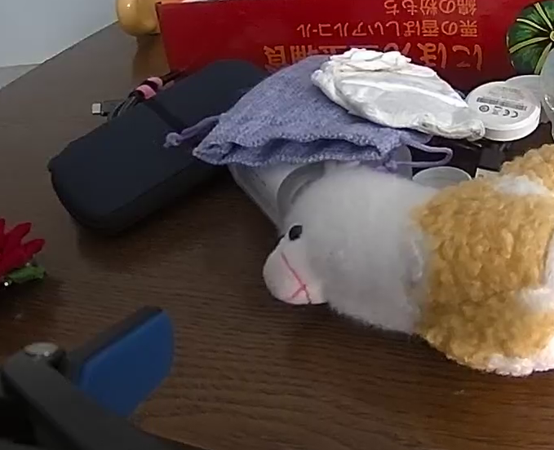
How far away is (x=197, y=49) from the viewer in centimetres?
44.6

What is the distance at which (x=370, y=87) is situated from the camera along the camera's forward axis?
275 mm

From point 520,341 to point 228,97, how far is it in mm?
226

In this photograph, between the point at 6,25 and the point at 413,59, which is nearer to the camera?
the point at 413,59

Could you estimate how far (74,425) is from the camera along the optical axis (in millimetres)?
73

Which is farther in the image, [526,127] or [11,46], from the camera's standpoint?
[11,46]

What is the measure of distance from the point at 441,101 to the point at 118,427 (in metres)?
0.230

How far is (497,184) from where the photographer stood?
183 millimetres

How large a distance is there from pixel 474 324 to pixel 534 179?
0.054 meters

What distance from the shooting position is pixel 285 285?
0.716ft

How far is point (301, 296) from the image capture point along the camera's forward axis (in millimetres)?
218

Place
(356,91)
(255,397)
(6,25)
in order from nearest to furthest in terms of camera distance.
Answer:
(255,397) → (356,91) → (6,25)

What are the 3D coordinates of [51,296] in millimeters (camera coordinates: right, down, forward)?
(-110, 36, 279)

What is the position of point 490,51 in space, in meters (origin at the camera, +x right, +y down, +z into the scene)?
(0.134, -0.109, 0.356)

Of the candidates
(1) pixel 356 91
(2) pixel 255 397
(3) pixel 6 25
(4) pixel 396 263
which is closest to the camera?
(4) pixel 396 263

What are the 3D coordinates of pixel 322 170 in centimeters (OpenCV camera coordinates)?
(1.8, -2.1, 23.8)

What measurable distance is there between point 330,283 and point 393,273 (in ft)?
0.090

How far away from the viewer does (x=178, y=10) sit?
16.97 inches

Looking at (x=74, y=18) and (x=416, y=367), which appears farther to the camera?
(x=74, y=18)

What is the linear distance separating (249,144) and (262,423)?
11.5 cm

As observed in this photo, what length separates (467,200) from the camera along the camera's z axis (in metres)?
0.180

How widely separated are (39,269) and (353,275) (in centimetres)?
17.3

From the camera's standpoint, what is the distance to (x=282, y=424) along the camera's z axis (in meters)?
0.196
